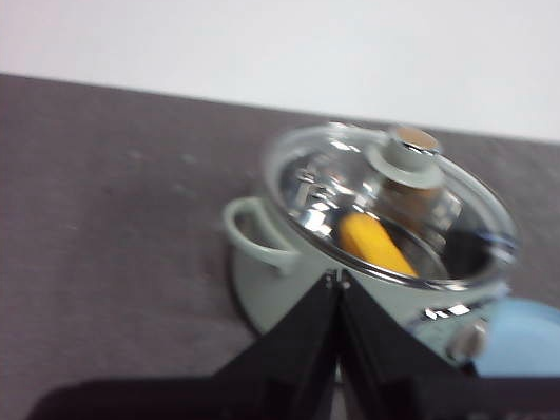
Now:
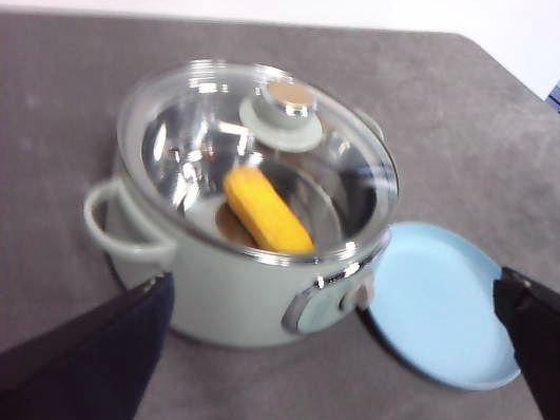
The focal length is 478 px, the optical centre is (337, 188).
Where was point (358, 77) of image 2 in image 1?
[473, 170]
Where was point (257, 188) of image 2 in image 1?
[371, 233]
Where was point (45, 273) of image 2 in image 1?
[177, 288]
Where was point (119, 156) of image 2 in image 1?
[260, 176]
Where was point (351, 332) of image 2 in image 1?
hidden
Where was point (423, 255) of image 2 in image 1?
[543, 340]
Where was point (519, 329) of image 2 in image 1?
on the gripper
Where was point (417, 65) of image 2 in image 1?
[535, 167]
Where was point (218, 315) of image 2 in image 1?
hidden
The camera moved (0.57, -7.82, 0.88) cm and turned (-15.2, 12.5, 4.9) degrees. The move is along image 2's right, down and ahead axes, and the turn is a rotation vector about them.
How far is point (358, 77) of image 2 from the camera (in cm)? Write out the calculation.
Same point in image 1: (473, 170)
Lens distortion: small
With the camera's turn undone = (473, 170) rotated by (15.2, -12.5, -4.9) degrees = (361, 34)
Parallax in y = 34 - 77 = -43 px
Pixels from centre = 34 - 188 = -154 px
Depth = (focal length · move down - pixels from centre · move ahead) / parallax = (478 · (-7.82) - (-154) · 0.88) / (-43) = (-3737.96 - (-135.52)) / (-43) = -3602.44 / (-43) = 83.8 cm
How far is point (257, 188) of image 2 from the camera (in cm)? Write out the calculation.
Same point in image 1: (371, 233)
Lens distortion: small
With the camera's turn undone = (371, 233) rotated by (15.2, -12.5, -4.9) degrees = (264, 106)
Parallax in y = 106 - 188 = -82 px
Pixels from centre = 106 - 188 = -82 px
Depth = (focal length · move down - pixels from centre · move ahead) / parallax = (478 · (-7.82) - (-82) · 0.88) / (-82) = (-3737.96 - (-72.16)) / (-82) = -3665.8 / (-82) = 44.7 cm
